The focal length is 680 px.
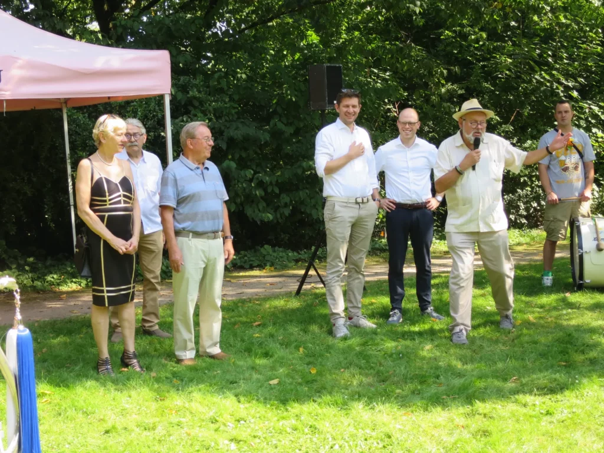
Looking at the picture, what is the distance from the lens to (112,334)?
20.5 feet

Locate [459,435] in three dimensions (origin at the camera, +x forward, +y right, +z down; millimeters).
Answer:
(3834, 894, 1182)

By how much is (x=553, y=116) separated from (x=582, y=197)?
7.50 metres

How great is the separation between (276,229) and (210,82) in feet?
10.0

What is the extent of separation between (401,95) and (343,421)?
9.95 metres

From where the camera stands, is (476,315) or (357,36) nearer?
(476,315)

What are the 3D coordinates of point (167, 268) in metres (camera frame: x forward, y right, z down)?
(10.57, -2.11, 0.65)

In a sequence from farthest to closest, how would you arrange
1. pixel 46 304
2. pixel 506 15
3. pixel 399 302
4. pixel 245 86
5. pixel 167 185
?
pixel 506 15, pixel 245 86, pixel 46 304, pixel 399 302, pixel 167 185

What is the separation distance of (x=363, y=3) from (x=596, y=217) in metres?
5.39

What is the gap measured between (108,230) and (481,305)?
404 cm

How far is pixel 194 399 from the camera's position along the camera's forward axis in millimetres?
4422

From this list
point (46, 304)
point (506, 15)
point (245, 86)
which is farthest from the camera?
point (506, 15)

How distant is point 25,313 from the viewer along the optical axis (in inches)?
313

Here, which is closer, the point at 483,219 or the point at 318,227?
the point at 483,219

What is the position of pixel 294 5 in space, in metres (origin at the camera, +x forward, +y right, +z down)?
(11.33, -0.13, -3.71)

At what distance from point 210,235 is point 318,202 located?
6683 millimetres

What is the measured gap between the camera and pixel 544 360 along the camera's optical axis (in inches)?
202

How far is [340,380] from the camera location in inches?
190

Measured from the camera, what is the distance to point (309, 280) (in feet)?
31.2

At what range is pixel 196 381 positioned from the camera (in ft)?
15.7

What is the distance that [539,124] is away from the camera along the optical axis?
1543 cm

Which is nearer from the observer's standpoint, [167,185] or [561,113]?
[167,185]

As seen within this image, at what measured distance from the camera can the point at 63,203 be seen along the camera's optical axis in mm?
11422
